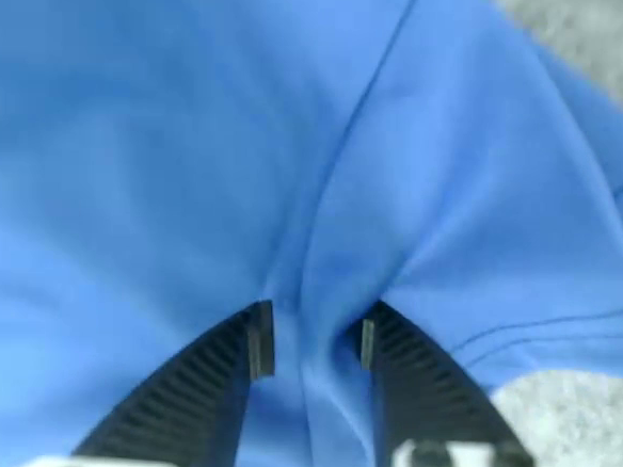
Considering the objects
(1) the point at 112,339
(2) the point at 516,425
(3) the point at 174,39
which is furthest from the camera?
(2) the point at 516,425

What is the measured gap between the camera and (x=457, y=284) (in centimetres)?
11.6

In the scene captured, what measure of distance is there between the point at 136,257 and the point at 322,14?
0.229 ft

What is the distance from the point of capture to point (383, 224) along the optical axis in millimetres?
114

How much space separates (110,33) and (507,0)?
8.5 cm

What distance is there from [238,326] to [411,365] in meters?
0.04

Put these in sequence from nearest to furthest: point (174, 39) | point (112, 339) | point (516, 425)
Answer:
point (174, 39)
point (112, 339)
point (516, 425)

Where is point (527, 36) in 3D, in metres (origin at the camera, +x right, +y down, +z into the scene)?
(0.046, -0.042, 0.103)

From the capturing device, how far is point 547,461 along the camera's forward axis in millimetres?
151

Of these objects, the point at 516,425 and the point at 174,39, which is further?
the point at 516,425

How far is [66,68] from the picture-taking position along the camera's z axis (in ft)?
0.34

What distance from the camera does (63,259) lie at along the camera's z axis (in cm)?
11.6

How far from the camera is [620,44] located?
0.11 metres

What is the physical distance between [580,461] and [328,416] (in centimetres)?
8.4

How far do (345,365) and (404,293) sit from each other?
2.4cm

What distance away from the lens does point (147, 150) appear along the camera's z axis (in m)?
0.11

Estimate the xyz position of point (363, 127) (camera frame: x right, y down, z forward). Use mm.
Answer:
(11, -24, 107)

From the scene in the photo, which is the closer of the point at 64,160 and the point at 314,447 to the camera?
the point at 64,160

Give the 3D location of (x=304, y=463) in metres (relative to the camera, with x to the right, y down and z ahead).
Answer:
(-0.002, 0.066, 0.139)

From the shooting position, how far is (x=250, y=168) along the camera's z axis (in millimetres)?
110

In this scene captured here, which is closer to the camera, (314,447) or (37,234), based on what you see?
(37,234)

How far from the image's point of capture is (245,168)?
0.11m

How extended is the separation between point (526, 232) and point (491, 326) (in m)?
0.03
